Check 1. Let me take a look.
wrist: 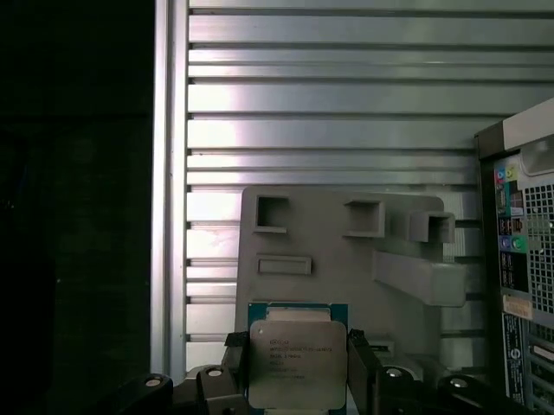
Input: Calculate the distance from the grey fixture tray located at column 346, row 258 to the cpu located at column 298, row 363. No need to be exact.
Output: 227 mm
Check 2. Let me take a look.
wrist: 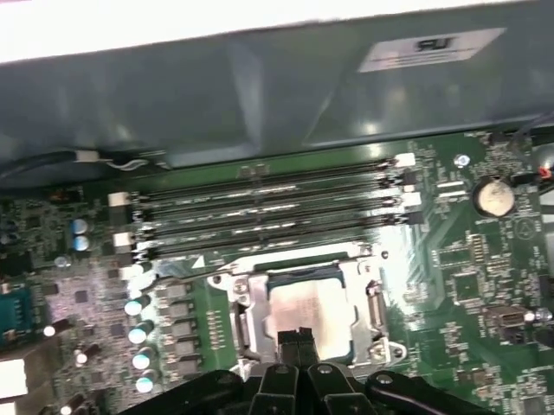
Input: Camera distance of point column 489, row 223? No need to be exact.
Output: 196 mm
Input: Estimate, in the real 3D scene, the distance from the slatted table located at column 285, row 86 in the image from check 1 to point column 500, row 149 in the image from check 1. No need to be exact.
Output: 226 mm
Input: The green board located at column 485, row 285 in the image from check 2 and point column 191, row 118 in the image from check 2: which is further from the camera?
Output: the green board located at column 485, row 285 in the image from check 2
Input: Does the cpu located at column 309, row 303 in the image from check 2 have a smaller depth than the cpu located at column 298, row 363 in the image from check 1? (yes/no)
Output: no
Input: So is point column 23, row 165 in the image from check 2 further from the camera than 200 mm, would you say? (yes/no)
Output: no
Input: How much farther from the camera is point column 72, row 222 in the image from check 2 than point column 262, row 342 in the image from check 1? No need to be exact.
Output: 37 mm
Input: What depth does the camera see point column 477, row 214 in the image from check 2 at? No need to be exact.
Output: 195 mm
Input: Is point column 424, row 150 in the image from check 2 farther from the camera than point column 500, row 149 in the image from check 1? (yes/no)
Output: no
